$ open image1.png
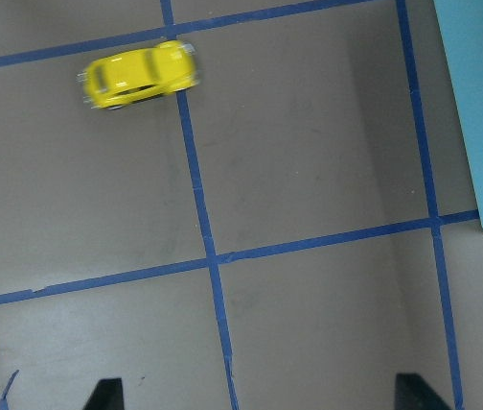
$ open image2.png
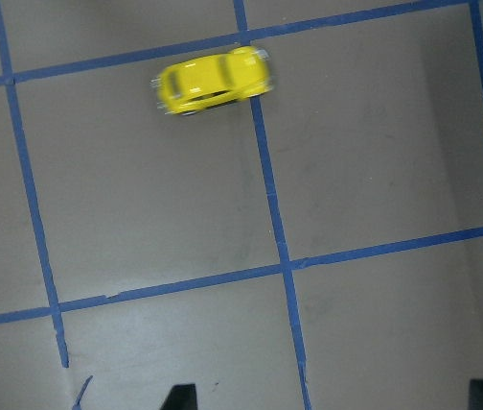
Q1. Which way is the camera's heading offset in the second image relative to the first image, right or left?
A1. Left

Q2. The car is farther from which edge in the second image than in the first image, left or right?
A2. Left

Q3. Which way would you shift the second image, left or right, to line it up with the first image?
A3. Left

